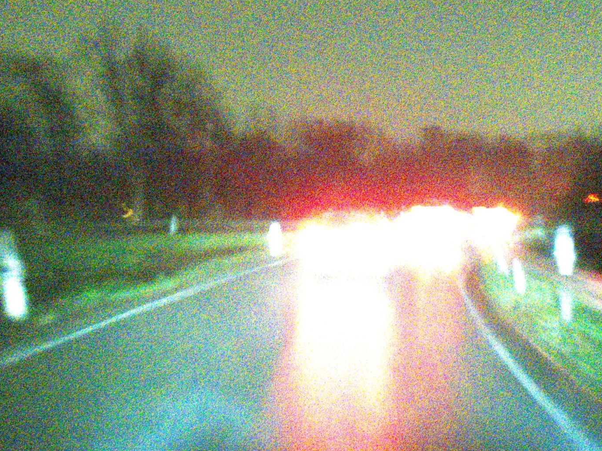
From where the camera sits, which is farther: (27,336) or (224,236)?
(224,236)

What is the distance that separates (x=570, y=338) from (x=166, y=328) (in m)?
5.04

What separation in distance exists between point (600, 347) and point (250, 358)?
3769mm

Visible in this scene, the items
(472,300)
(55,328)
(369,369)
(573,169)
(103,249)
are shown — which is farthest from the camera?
(103,249)

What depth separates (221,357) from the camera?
24.5 feet

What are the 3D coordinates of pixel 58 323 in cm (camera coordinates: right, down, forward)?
(-319, 123, 962)

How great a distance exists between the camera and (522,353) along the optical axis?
777 centimetres

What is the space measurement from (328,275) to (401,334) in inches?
205

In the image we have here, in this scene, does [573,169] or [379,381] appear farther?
[573,169]

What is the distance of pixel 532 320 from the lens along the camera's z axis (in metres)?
9.63

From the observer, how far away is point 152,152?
175 feet

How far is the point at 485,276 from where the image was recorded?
1631 cm

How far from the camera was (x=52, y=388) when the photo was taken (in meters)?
6.24

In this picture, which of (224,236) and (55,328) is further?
(224,236)

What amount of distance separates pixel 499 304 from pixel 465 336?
9.44 ft

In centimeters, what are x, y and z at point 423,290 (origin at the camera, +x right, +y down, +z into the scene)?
(245, 124, 1412)

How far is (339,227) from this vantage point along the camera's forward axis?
14.1 m

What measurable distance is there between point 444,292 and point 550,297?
1.97 meters

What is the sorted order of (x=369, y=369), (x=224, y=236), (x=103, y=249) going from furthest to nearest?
(x=224, y=236) → (x=103, y=249) → (x=369, y=369)

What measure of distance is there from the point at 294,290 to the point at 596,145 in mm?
14099

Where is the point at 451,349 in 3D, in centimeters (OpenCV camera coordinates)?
(170, 134, 796)

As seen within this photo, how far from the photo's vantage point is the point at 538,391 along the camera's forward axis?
624 cm

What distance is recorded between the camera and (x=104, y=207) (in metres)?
68.2
